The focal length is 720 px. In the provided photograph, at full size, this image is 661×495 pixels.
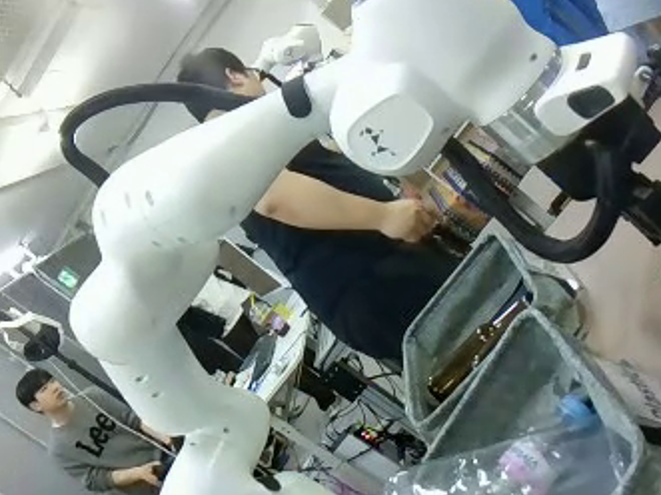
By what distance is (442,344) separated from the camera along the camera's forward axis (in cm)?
108.2

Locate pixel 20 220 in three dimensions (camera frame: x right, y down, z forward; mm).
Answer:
(-2066, -229, 4568)

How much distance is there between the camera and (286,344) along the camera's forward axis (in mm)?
2521

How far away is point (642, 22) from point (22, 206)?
430.2cm

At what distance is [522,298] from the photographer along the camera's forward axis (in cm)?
97.5

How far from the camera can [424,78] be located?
50.9 centimetres

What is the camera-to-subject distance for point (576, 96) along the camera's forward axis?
0.477 meters

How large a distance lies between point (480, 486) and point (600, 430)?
0.142 m

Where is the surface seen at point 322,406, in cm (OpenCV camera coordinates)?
(-3.3, 62.3, 280.5)

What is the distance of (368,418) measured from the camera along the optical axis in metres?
2.688

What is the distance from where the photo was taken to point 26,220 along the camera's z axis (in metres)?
4.626

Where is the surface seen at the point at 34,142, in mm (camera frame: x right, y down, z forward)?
(-1792, -680, 4161)

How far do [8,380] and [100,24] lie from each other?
2124mm

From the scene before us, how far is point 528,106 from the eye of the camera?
1.664 feet

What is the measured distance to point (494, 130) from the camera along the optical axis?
1.748 ft

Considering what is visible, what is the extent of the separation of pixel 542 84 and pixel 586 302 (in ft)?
1.304

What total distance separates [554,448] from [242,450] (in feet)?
1.717

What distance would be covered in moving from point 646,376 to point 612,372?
0.188 ft
